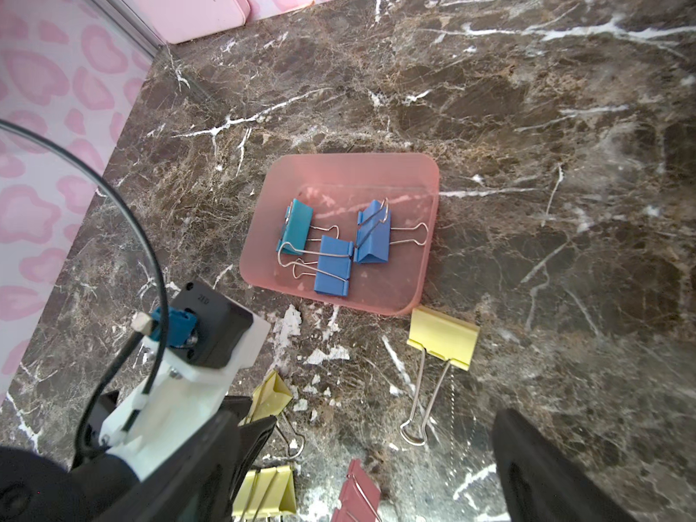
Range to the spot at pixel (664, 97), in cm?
22 centimetres
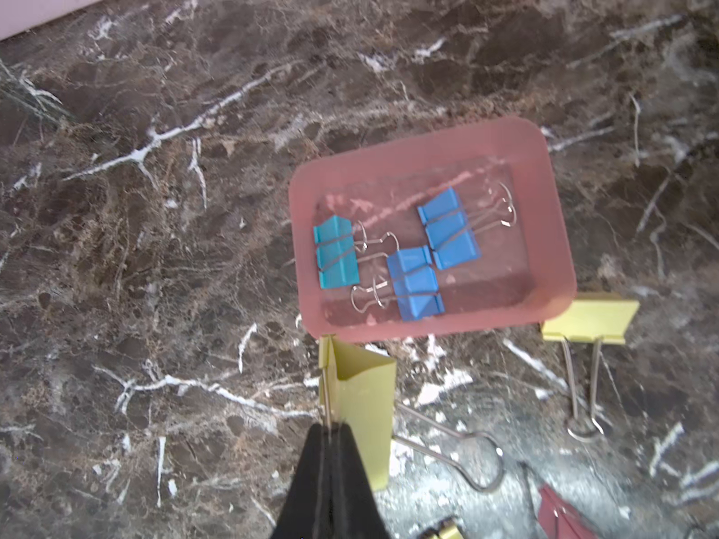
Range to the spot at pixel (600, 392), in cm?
23 centimetres
